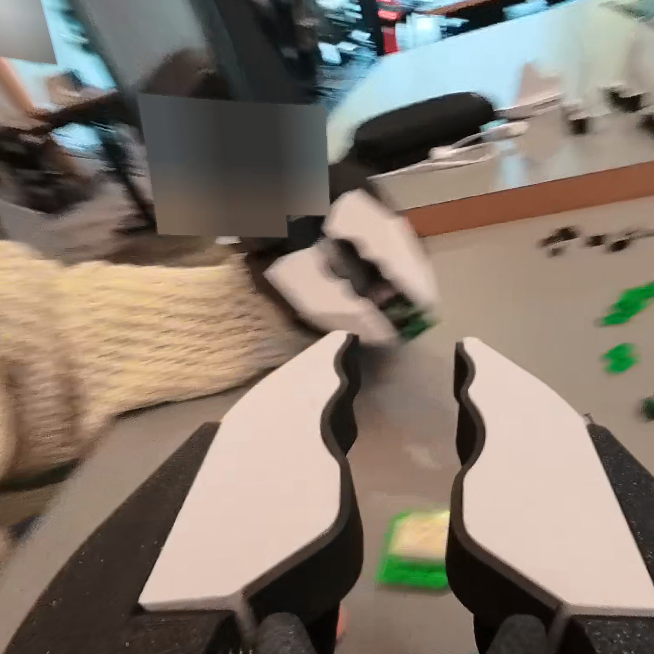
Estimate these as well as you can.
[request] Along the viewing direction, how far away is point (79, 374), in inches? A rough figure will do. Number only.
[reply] 15
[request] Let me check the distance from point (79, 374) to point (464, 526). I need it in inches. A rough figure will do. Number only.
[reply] 15
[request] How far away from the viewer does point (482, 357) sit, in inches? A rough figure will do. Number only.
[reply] 4
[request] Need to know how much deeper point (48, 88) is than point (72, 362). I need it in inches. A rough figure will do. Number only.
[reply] 166
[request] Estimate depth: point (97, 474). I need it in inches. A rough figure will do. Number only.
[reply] 13
